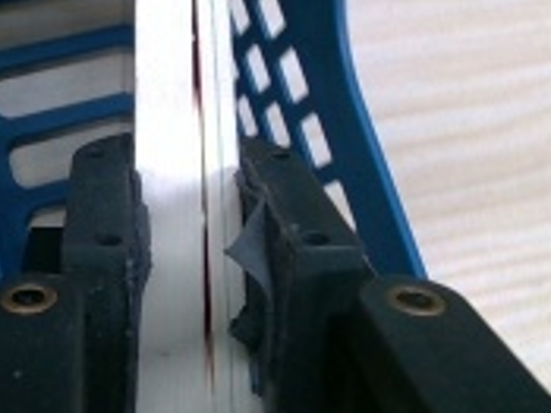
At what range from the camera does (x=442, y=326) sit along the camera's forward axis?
7.4 cm

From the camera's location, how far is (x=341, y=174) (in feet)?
0.541

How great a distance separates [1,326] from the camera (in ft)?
0.214

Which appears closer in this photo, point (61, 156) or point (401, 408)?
point (401, 408)

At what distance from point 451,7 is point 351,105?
0.141 metres

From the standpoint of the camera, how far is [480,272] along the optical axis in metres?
0.261

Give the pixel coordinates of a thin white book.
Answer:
[177,20]

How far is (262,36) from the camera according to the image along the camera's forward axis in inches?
7.20

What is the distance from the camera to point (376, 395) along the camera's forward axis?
0.073 meters

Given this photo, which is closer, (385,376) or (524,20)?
(385,376)

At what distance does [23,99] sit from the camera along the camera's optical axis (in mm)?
212

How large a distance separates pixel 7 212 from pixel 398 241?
0.120m

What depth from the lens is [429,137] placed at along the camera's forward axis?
0.263m

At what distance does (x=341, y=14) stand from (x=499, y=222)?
14.0 centimetres

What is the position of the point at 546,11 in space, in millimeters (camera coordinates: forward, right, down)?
(290, 103, -77)

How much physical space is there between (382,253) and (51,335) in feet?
0.337

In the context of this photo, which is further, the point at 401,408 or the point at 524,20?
the point at 524,20

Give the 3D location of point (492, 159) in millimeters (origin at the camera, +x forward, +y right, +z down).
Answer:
(270, 76, -18)
